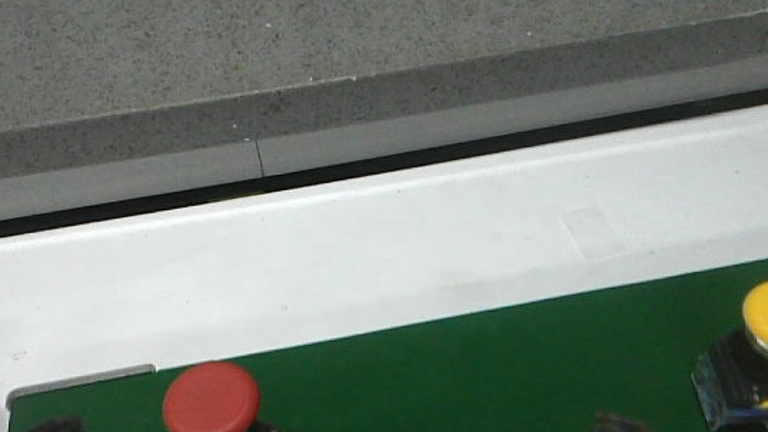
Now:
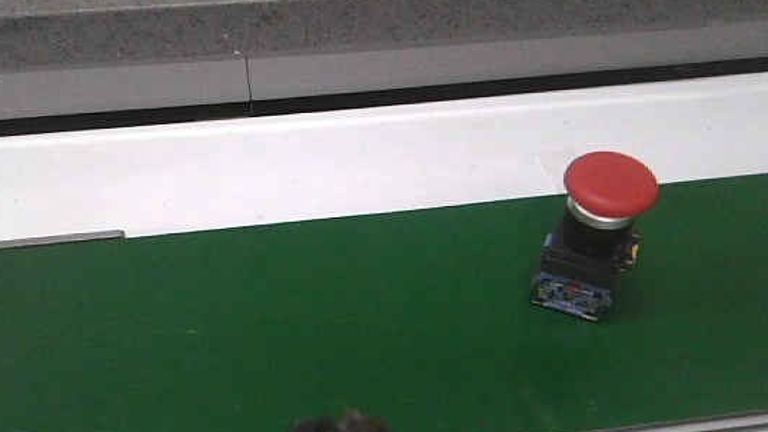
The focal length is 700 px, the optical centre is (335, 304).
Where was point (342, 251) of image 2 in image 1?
[373, 373]
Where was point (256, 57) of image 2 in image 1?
[266, 140]
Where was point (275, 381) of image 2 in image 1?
out of view
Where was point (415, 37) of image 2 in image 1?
[427, 106]
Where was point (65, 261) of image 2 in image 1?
[96, 404]
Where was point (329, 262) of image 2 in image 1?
[361, 387]
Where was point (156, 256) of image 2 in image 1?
hidden
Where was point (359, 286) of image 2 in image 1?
[394, 415]
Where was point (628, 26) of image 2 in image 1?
[647, 74]
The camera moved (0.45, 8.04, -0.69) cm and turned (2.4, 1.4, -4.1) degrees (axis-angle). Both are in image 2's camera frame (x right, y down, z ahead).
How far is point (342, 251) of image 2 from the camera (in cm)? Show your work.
Same point in image 1: (373, 373)
Lens distortion: small
Corrected for the turn = (373, 373) rotated by (-2.4, -1.4, 4.1) degrees = (350, 405)
Shift in y = 405 - 251 = 154 px
Pixels from centre = 405 - 304 = 101 px
Depth = (focal length * move down - pixels from centre * move ahead) / shift = (700 * 8.04 - 101 * (-0.69)) / 154 = (5628 - (-69.69)) / 154 = 5697.69 / 154 = 37.0 cm
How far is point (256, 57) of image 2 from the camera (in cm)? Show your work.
Same point in image 1: (266, 140)
Lens distortion: small
Corrected for the turn = (266, 140) rotated by (-2.4, -1.4, 4.1) degrees = (260, 165)
Shift in y = 165 - 57 = 108 px
Pixels from centre = 165 - 304 = -139 px
Depth = (focal length * move down - pixels from centre * move ahead) / shift = (700 * 8.04 - (-139) * (-0.69)) / 108 = (5628 - 95.91) / 108 = 5532.09 / 108 = 51.2 cm
